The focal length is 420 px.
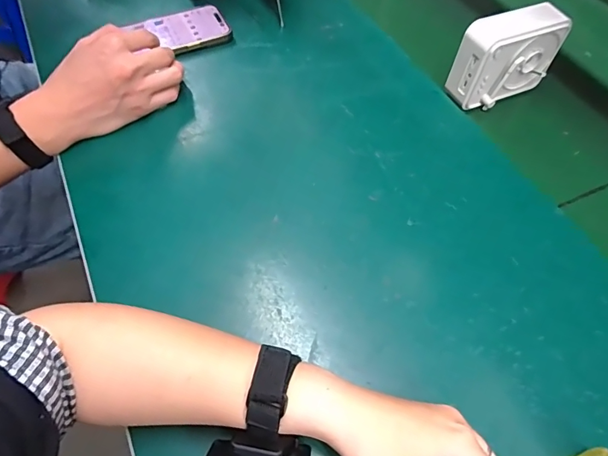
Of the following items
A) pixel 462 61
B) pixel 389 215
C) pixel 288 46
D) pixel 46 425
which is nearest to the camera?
pixel 46 425

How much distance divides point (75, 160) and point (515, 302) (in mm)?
466

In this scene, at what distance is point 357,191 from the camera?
436mm

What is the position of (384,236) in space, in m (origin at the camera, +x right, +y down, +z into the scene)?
(0.079, 0.008, 0.408)

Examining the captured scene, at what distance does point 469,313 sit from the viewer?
36.0 cm

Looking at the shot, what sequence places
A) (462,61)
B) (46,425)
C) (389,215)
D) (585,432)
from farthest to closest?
(462,61) > (389,215) > (585,432) > (46,425)

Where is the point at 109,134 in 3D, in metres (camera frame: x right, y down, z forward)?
(-0.217, -0.105, 0.476)

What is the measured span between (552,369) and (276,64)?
18.05 inches

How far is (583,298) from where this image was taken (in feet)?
1.204

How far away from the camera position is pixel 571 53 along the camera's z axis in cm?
59.8

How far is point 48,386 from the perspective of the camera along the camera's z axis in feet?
0.812

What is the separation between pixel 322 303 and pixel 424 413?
5.15 inches

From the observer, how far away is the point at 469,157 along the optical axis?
465 mm

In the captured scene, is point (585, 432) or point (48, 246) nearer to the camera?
point (585, 432)

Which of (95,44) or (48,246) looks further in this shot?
(48,246)

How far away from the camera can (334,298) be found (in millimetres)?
372

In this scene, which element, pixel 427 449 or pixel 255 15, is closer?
pixel 427 449

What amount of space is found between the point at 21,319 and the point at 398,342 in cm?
27.0

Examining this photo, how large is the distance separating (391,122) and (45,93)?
37.1 centimetres

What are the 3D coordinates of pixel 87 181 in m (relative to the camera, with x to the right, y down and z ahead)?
(-0.228, -0.049, 0.450)

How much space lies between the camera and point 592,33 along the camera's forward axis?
0.624 meters

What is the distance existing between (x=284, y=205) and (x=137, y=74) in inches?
8.26

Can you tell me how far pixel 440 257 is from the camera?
0.391 m
